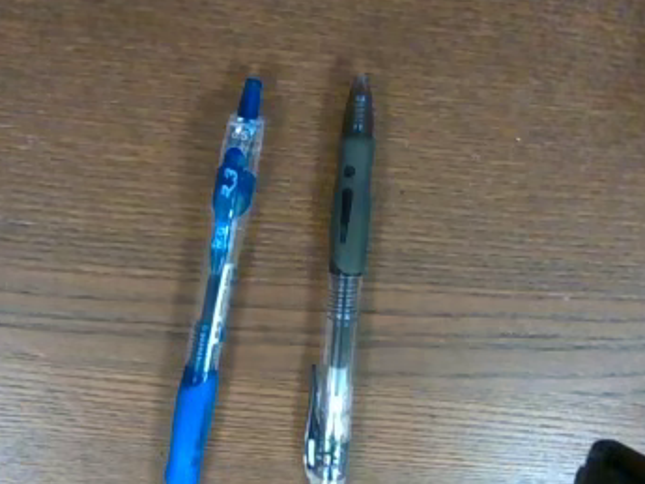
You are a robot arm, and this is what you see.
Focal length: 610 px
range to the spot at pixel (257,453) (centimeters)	20.0
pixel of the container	No container in this image
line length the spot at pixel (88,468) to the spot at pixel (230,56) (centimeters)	14.0
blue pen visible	Y
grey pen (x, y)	(335,298)
